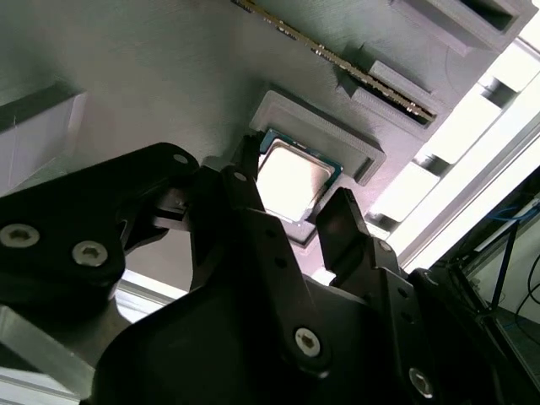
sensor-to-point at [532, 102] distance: 14.6 centimetres
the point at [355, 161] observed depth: 14.5 centimetres
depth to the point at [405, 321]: 8.2 centimetres
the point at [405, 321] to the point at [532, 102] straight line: 12.8 centimetres
